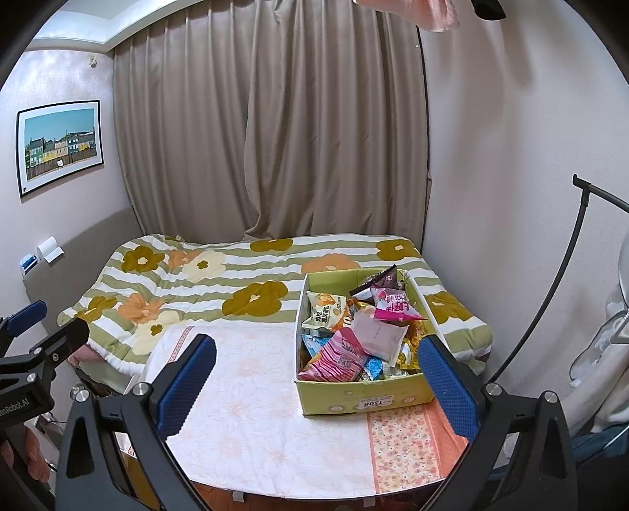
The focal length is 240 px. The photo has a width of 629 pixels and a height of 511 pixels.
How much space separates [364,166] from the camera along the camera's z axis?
1.461 m

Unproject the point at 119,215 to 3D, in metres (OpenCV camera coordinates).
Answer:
(-1.441, -0.381, 1.311)

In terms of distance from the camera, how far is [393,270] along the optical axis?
48.6 centimetres

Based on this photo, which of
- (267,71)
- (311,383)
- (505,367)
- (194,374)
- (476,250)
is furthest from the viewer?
(267,71)

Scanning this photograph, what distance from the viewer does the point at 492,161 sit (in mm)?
726

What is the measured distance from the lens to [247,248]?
4.729ft

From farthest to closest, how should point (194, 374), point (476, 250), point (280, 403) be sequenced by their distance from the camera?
point (476, 250), point (280, 403), point (194, 374)

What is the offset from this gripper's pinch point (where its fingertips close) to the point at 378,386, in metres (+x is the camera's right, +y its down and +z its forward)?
(0.094, 0.142, 0.188)

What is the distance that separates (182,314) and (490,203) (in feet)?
4.659

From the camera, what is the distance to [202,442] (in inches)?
12.59

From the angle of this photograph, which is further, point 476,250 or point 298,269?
point 298,269

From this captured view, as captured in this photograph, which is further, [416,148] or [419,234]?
[419,234]

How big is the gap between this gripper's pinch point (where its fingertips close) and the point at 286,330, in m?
0.487

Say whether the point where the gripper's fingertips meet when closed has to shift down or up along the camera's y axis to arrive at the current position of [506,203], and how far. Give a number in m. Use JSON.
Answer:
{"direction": "up", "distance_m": 0.285}

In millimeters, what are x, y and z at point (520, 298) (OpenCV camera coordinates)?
(752, 116, 634)

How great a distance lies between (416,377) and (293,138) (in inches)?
56.63

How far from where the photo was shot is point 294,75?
1137 mm

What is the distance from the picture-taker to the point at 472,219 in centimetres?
95.2

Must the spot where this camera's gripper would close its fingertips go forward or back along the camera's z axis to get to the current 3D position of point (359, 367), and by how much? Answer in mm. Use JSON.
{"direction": "forward", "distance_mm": 243}

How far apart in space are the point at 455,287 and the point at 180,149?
1994mm

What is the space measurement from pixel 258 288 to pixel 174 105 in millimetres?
1456

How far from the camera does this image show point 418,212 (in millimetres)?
1484

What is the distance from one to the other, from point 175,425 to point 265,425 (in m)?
0.379

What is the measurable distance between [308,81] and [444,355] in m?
1.615

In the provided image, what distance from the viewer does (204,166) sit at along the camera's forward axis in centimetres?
145.1

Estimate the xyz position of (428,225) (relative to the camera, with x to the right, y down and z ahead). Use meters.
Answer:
(0.757, -0.277, 1.455)

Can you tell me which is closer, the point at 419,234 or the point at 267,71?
the point at 267,71
